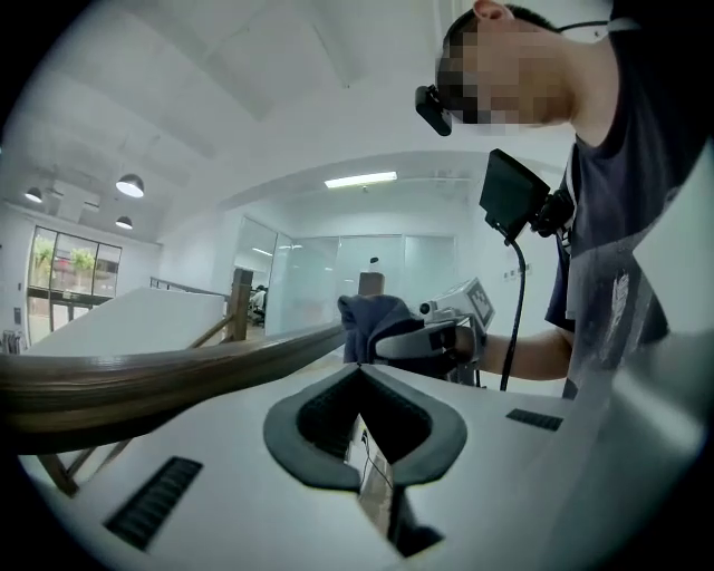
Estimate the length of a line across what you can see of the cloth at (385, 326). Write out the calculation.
Physical size ≈ 9.1 cm
Edges: (344, 330), (423, 324)
Size in the image = √((423 − 344)² + (330 − 324)²) = 79 px
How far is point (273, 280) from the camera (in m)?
3.29
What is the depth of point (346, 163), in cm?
115.9
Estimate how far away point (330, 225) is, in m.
3.40
